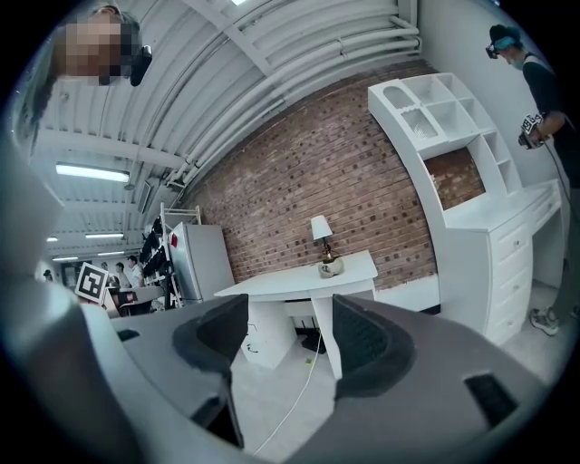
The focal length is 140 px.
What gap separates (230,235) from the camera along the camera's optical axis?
1702 millimetres

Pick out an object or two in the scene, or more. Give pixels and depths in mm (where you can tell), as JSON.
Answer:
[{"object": "desk", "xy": [290, 284]}, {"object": "case", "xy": [331, 267], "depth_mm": 693}]

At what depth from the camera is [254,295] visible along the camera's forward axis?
31.62 inches

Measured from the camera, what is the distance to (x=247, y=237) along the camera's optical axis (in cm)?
157.1

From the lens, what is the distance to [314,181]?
1206 mm

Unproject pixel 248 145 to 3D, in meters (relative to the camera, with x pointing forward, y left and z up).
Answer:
(1.552, 0.529, 1.094)

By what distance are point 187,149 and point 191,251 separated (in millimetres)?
1700

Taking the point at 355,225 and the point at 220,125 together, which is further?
the point at 220,125

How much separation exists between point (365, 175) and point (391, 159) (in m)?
0.27

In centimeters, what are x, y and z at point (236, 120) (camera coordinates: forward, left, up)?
(127.4, 62.4, 127.1)

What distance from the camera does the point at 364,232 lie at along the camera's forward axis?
40.74 inches

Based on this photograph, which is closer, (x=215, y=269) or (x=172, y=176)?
(x=215, y=269)

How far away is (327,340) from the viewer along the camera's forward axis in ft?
2.07

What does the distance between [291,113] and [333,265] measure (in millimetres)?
1643

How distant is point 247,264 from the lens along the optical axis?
5.198 ft

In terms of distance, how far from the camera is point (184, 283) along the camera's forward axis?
4.058 ft

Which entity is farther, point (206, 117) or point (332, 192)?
point (206, 117)

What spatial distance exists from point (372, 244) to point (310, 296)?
0.71 metres
